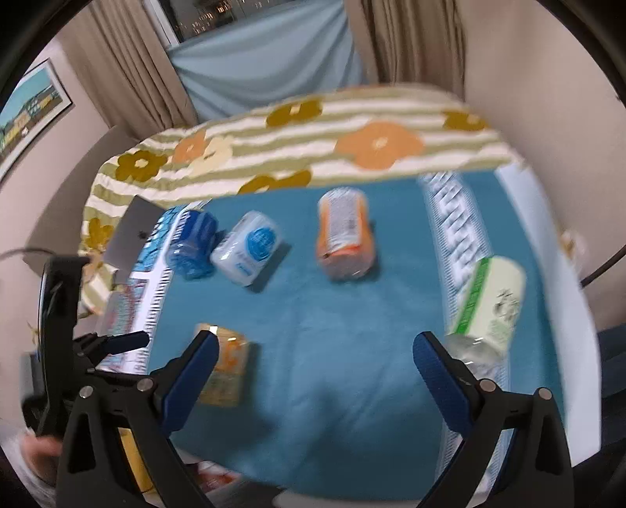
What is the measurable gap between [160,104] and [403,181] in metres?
1.550

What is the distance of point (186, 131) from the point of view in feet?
3.753

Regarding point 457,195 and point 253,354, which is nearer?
point 253,354

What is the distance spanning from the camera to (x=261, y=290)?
0.928ft

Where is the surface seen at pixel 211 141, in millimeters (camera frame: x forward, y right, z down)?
(944, -476, -583)

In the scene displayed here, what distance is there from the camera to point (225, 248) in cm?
25.2

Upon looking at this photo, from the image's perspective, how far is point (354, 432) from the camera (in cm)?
18.0

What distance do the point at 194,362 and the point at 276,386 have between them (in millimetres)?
162

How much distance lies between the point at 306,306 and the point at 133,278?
0.355 metres

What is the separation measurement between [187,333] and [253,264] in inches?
5.43

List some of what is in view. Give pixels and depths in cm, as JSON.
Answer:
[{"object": "flowered striped quilt", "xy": [297, 148], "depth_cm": 74.1}]

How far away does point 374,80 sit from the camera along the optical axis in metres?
1.011

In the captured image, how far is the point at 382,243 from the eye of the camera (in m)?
0.274

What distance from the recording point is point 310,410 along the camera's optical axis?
0.201m

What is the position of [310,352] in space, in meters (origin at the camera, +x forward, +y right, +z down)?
(0.231, -0.003, 0.087)

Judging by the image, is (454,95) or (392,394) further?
(454,95)

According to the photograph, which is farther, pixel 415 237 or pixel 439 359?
pixel 415 237

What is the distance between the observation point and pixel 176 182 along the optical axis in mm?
884
